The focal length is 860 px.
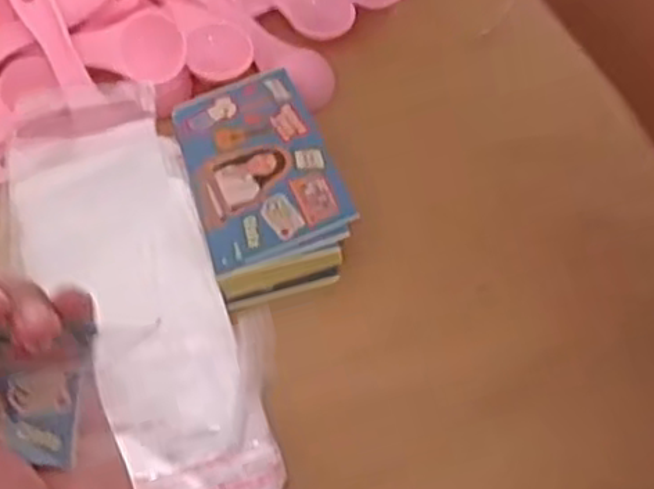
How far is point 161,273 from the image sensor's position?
40.4 centimetres

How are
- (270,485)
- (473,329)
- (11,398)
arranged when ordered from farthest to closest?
(473,329) > (270,485) > (11,398)

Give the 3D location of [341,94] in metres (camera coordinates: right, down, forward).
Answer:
(0.008, -0.081, 0.464)

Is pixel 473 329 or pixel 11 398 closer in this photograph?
pixel 11 398

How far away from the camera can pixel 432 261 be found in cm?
44.7

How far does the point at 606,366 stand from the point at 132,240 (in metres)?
0.244

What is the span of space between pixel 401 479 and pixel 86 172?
21.4 centimetres

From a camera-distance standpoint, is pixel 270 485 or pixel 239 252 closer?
pixel 270 485

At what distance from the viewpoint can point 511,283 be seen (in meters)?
0.448

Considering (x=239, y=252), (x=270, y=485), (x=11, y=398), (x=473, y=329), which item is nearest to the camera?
(x=11, y=398)

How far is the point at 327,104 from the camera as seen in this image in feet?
1.522

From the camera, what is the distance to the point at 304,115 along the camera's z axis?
43.0 cm

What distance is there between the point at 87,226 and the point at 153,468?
0.396ft

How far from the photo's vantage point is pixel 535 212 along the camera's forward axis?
45.3 cm

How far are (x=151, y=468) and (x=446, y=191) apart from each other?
0.677ft

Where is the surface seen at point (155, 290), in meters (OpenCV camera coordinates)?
(-0.080, 0.021, 0.401)

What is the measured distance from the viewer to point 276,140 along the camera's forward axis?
42.4 centimetres

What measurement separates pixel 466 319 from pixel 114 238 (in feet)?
0.597

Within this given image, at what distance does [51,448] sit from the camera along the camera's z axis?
11.91 inches

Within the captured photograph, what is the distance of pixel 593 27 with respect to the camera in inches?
14.48

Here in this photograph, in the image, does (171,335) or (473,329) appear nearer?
(171,335)

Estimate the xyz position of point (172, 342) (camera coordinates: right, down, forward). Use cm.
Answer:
(-7.1, 4.5, 39.3)

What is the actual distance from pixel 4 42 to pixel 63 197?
0.301 feet
